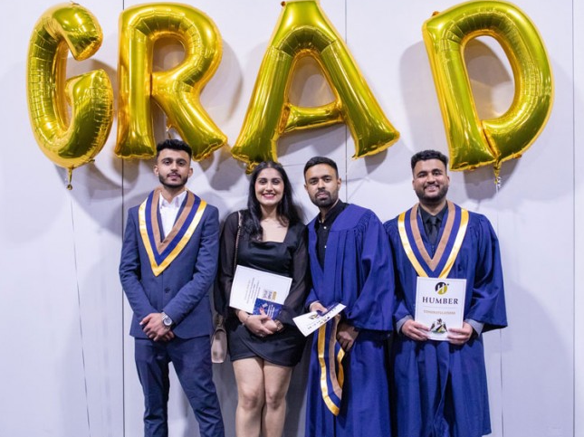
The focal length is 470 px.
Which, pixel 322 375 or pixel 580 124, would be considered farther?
pixel 580 124

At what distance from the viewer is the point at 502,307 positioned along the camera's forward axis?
213cm

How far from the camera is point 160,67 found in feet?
8.95

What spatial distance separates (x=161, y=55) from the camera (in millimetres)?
2731

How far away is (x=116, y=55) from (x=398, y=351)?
2241 mm

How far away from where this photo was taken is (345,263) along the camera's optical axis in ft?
7.06

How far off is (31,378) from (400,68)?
9.13 feet

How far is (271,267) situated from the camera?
2.25 metres

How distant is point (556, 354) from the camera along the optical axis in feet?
8.31

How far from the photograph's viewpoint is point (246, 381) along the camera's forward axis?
2233mm

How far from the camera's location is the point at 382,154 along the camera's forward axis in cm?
261

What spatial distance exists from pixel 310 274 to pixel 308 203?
0.50 m

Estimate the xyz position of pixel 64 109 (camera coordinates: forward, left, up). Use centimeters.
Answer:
(269, 126, 61)

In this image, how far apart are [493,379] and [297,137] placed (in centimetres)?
174

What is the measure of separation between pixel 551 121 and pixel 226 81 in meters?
1.82

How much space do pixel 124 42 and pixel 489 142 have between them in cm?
198

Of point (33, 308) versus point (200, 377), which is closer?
point (200, 377)

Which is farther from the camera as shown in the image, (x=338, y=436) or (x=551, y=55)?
(x=551, y=55)

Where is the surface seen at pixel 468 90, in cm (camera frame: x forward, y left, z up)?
(241, -91, 66)

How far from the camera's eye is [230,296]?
229cm

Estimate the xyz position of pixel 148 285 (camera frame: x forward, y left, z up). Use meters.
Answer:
(2.30, 0.70, -0.33)
